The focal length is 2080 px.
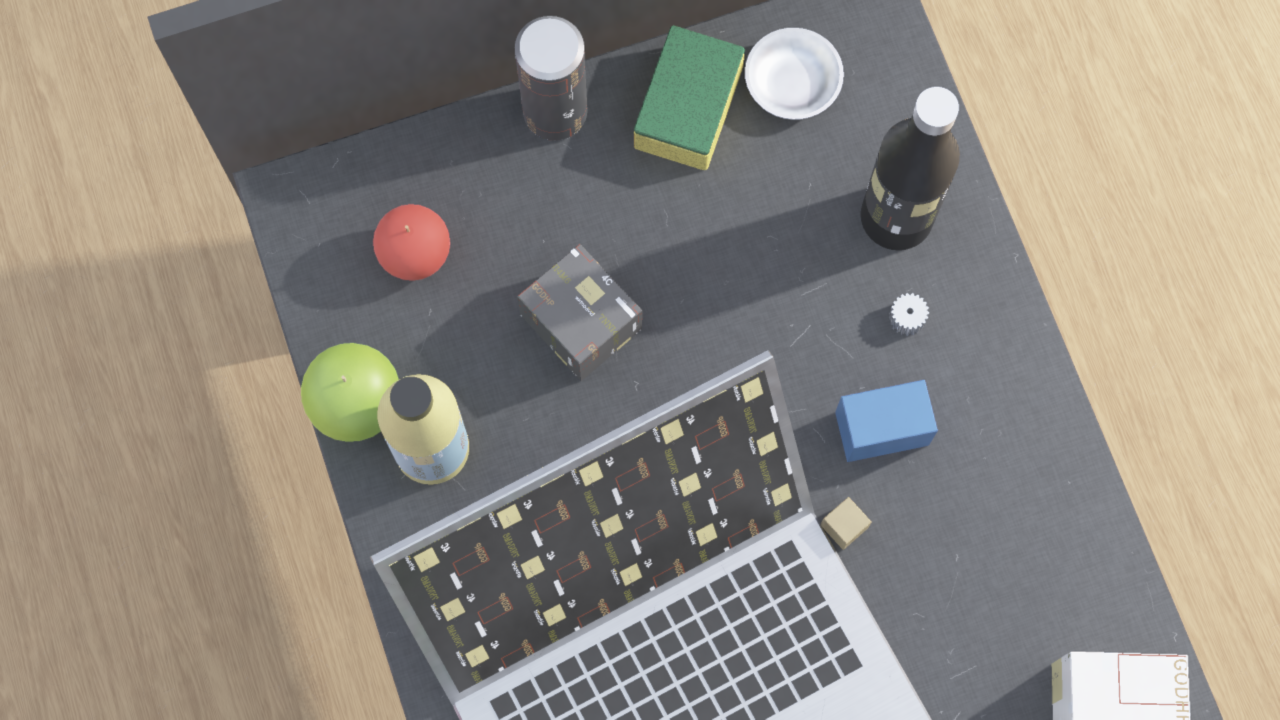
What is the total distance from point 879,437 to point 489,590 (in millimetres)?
324

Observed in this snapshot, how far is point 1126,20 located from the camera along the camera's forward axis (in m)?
2.404

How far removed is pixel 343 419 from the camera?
1582 millimetres

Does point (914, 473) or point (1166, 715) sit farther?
point (914, 473)

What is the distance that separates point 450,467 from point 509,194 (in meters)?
0.241

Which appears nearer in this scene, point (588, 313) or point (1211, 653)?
point (588, 313)

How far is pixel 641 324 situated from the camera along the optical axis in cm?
165.0

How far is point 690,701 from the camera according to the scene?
157.4 cm

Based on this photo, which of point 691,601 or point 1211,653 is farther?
point 1211,653

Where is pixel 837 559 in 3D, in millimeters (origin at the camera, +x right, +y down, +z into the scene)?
(153, 154, 1604)

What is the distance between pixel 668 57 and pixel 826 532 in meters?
0.404

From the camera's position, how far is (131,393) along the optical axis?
2.281 metres

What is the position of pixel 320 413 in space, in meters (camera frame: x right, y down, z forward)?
(-0.244, 0.041, 1.585)

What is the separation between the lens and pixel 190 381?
2.285 m

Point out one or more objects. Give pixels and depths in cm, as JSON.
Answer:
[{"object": "bottle", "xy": [423, 429], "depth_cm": 150.5}]

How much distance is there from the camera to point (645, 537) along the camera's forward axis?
5.056 ft

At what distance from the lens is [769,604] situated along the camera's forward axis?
159.4cm

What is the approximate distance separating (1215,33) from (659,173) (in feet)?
3.218
